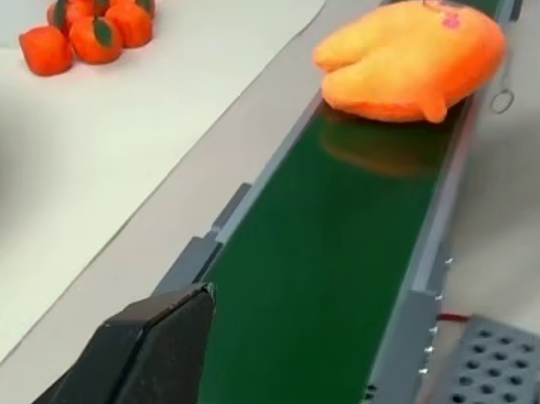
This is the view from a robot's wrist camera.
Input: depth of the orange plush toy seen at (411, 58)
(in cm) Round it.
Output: Roughly 29 centimetres from the viewpoint.
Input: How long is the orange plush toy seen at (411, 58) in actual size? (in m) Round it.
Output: 0.10 metres.
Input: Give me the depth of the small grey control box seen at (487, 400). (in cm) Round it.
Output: The depth is 24 centimetres.
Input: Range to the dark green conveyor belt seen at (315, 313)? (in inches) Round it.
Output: The depth is 9 inches.
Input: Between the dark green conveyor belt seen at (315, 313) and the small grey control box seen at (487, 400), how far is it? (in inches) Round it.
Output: Best guess: 3 inches.
